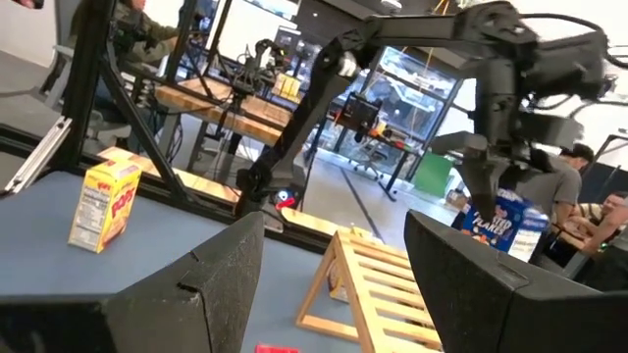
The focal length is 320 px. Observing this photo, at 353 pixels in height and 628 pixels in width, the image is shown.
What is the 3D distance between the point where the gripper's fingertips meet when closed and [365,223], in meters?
3.39

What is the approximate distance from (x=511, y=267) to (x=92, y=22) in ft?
2.22

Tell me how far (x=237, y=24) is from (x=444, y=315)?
3627 mm

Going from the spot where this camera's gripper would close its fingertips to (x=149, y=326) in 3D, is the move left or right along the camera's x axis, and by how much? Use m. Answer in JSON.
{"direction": "left", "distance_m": 0.033}

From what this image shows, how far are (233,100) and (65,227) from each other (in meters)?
1.34

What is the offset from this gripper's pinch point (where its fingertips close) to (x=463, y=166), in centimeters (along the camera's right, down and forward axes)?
(17.7, -2.8, 28.3)

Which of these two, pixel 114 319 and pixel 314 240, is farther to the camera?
pixel 314 240

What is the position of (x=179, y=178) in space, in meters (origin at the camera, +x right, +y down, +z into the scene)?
(-0.268, 0.010, 0.648)

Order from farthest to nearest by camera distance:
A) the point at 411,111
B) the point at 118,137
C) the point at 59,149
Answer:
the point at 411,111
the point at 118,137
the point at 59,149

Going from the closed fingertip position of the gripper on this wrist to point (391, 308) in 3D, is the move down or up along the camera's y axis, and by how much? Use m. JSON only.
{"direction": "down", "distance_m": 0.122}

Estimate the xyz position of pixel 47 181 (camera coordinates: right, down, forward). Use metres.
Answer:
(-0.464, 0.014, 0.557)

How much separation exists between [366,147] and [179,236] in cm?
438.6

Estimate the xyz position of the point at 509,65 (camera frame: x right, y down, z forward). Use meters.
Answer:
(0.245, -0.134, 0.390)

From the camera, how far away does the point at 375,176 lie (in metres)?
5.00

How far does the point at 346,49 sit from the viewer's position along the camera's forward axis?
52.8 cm

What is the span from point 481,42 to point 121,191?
1.734ft

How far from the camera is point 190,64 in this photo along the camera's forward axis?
173.4cm

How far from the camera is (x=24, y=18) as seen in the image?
3.18m

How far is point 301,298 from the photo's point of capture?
0.56 metres

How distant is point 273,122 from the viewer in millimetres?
1778

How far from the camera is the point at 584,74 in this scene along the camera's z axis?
34.5 centimetres

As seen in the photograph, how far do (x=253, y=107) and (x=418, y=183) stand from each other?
4.01m

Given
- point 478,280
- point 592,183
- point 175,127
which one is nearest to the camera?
point 478,280

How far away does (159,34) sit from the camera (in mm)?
1715

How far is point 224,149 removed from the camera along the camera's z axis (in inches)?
118.72

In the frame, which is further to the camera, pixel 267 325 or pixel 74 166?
pixel 74 166
